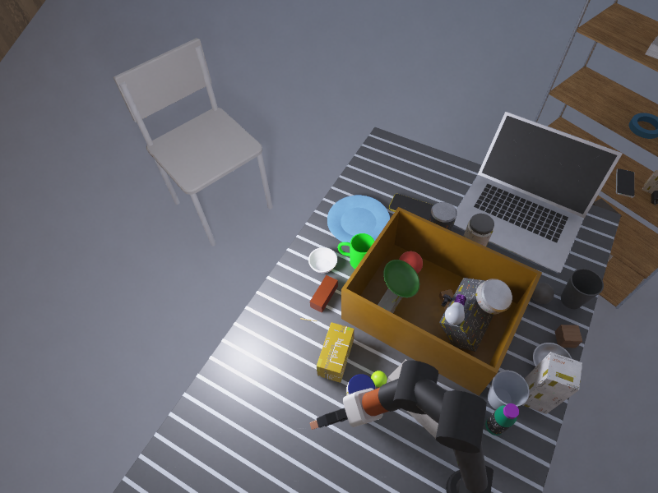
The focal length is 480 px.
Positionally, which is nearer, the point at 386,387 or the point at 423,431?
the point at 386,387

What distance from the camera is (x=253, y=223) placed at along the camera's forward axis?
2643 millimetres

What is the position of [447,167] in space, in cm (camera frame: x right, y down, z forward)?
(40.0, -26.7, 161.3)

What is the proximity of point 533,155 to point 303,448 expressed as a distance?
1081 mm

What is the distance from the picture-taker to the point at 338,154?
2915mm

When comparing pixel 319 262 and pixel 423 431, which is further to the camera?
pixel 319 262

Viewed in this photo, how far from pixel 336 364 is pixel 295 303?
0.804 ft

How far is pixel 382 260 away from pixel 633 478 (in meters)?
1.458

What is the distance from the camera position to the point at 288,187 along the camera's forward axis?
2777 millimetres

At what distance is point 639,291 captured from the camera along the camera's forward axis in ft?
7.713

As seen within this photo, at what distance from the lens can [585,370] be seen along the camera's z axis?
2140 millimetres

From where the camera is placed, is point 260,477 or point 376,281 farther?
point 376,281

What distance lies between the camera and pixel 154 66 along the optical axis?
6.906ft

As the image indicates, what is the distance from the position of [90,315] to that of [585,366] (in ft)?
7.674

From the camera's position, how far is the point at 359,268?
1.206 m

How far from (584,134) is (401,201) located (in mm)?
1196

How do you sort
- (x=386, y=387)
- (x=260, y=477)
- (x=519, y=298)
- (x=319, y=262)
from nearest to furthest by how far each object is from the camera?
(x=386, y=387) → (x=260, y=477) → (x=519, y=298) → (x=319, y=262)

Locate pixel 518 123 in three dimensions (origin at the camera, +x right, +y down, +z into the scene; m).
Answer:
(0.580, -0.376, 1.466)

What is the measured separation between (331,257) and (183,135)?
134.2 cm

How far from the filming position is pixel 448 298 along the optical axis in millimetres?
1228

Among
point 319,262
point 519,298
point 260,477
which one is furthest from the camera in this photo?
point 319,262

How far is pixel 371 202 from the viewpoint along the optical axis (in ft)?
4.996

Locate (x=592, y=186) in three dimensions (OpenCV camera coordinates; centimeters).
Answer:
(78.6, -17.8, 142.7)
